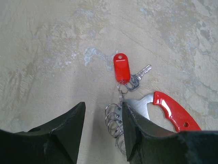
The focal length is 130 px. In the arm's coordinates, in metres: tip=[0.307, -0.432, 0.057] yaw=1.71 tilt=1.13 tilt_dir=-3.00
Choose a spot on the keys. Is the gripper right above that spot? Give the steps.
Keys: pixel (138, 78)
Where the gripper would land: (104, 109)
Error right in the image ~ 0.050 m
Error up in the image ~ 0.046 m
Image right, in the arm's axes = (cos(yaw), sin(yaw)) = (cos(1.71), sin(1.71)) = (-0.139, 0.990)
Image up, in the arm's axes = (-sin(yaw), cos(yaw)) = (-0.990, -0.139)
Move = error right * image right + error up * image up = 0.050 * (-0.139, 0.990) + 0.046 * (-0.990, -0.139) = (-0.052, 0.043) m
New position = tip + move = (0.307, -0.432) + (-0.052, 0.043) = (0.255, -0.389) m
Distance to move = sqrt((-0.052)**2 + 0.043**2) = 0.067 m
Lined up (within 0.02 m)? 0.067 >= 0.02, so no
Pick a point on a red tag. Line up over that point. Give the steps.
Red tag: pixel (121, 67)
Where the gripper would land: (104, 109)
Error right in the image ~ 0.025 m
Error up in the image ~ 0.061 m
Image right, in the arm's axes = (cos(yaw), sin(yaw)) = (cos(1.71), sin(1.71)) = (-0.139, 0.990)
Image up, in the arm's axes = (-sin(yaw), cos(yaw)) = (-0.990, -0.139)
Move = error right * image right + error up * image up = 0.025 * (-0.139, 0.990) + 0.061 * (-0.990, -0.139) = (-0.064, 0.016) m
New position = tip + move = (0.307, -0.432) + (-0.064, 0.016) = (0.243, -0.416) m
Distance to move = sqrt((-0.064)**2 + 0.016**2) = 0.066 m
Lined up to begin with (within 0.02 m)? 0.066 >= 0.02, so no
